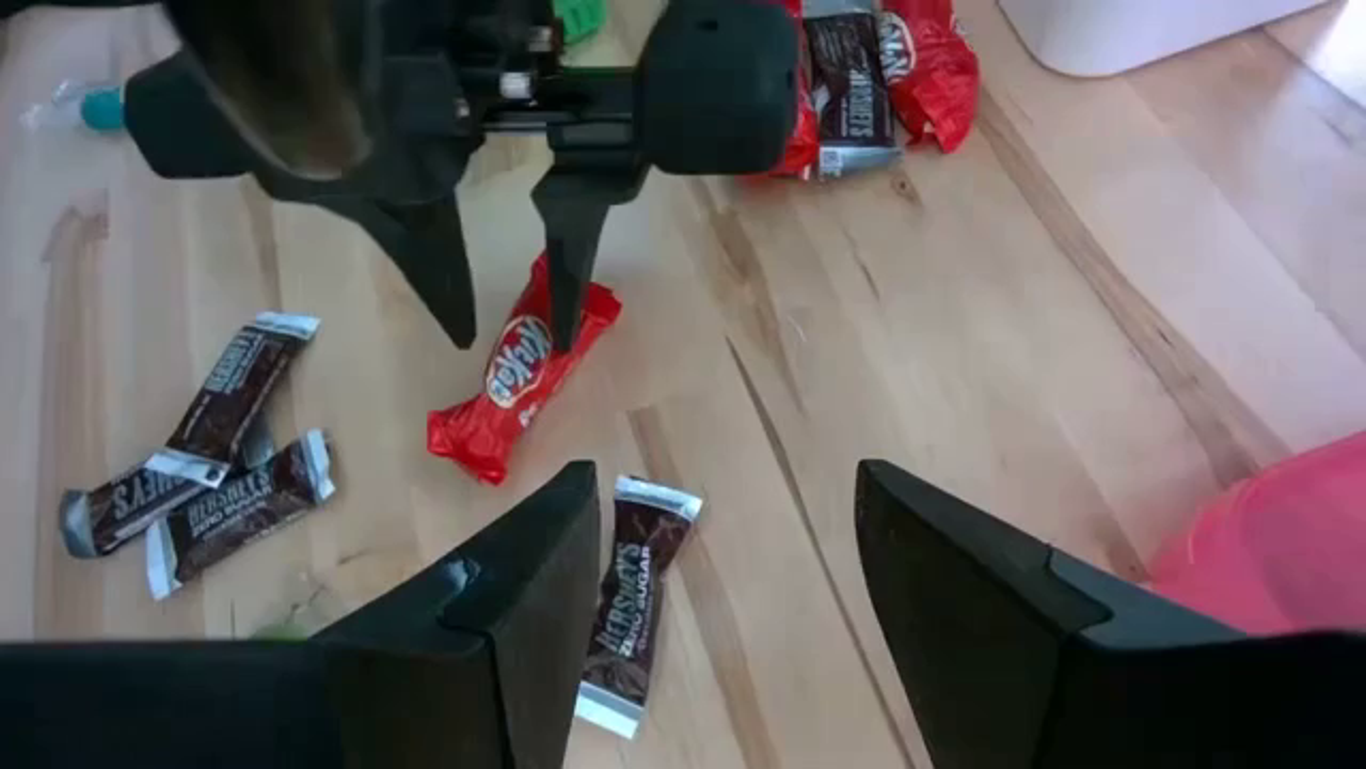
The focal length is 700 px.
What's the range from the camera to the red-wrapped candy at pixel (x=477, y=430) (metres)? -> Approx. 0.239 m
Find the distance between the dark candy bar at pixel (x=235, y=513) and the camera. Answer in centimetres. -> Approx. 25.8 cm
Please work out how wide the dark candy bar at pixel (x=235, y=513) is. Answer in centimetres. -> Approx. 2.3 cm
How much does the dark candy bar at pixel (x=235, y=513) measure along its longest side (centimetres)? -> Approx. 8.0 cm
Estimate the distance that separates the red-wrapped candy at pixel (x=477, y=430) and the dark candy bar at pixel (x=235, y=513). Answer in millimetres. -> Approx. 104 mm
